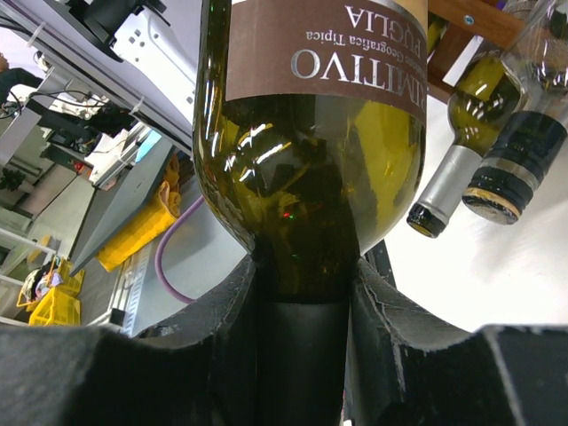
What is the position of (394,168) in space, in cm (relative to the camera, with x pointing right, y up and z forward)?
(3.0, 1.2, 10.3)

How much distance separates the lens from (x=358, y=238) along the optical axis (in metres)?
0.108

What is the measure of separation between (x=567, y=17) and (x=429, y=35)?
0.468 ft

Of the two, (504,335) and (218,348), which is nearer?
(504,335)

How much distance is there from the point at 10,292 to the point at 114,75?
4.452 metres

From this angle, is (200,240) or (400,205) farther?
(200,240)

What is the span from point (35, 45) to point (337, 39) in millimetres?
710

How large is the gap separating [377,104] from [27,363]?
0.284 ft

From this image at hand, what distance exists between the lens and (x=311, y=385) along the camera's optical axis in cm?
10.5

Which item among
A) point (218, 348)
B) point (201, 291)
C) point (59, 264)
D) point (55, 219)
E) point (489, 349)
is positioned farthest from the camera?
point (55, 219)

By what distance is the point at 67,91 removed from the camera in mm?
681

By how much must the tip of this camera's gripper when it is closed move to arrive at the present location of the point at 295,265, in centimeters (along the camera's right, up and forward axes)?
(-0.5, 0.3, -4.4)

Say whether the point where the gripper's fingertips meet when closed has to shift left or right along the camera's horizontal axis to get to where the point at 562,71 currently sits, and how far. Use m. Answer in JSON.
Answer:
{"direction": "right", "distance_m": 0.126}

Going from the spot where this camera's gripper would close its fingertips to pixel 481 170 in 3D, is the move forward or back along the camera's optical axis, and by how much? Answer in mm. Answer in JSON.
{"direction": "forward", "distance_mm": 32}

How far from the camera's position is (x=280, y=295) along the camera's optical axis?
4.29 inches

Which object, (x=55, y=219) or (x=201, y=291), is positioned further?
(x=55, y=219)

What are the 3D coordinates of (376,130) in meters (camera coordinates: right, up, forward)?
(0.024, 0.021, 0.097)

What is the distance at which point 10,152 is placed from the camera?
2.294ft

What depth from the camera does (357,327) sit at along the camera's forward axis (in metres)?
0.094

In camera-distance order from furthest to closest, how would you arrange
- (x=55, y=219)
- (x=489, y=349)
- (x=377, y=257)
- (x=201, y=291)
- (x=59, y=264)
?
(x=55, y=219)
(x=59, y=264)
(x=201, y=291)
(x=377, y=257)
(x=489, y=349)

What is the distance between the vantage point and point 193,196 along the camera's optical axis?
784 mm

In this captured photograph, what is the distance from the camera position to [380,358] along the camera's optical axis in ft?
0.213

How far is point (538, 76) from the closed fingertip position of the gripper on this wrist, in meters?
0.149

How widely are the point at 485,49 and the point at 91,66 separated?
24.58 inches

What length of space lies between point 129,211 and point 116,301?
18.1 cm

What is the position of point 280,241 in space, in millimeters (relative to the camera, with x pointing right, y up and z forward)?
(-1, -8, 104)

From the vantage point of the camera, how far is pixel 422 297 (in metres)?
0.341
